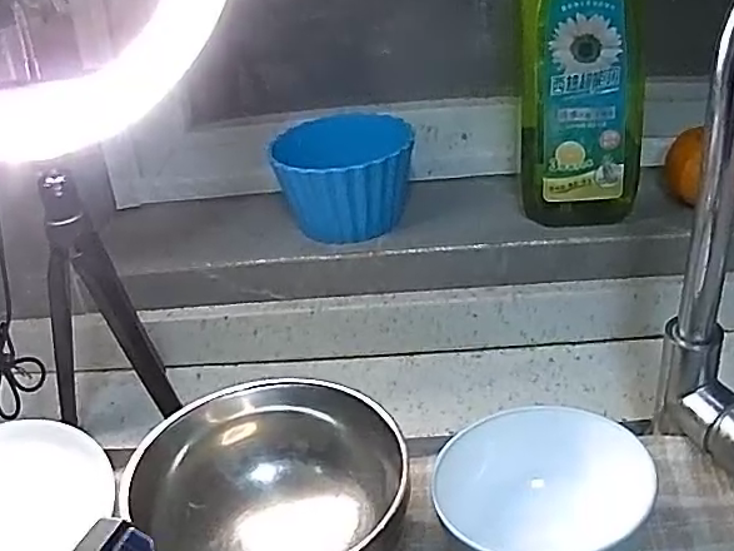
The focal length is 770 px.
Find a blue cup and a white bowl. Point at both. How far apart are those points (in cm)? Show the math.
Blue cup: pixel (340, 172), depth ≈ 52.4 cm
White bowl: pixel (547, 497), depth ≈ 39.2 cm
Gap across the image ≈ 23.2 cm
Depth gap = 52.4 - 39.2 = 13.2 cm
Straight-line distance = √(gap across the image² + depth gap²) = √(23.2² + 13.2²) = 26.7 cm
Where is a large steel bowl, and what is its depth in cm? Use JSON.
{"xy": [271, 491], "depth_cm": 40.1}
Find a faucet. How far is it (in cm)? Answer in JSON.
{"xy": [710, 239], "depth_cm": 39.1}
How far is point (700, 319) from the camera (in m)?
0.42
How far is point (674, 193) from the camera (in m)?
0.59
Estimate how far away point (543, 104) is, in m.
0.52
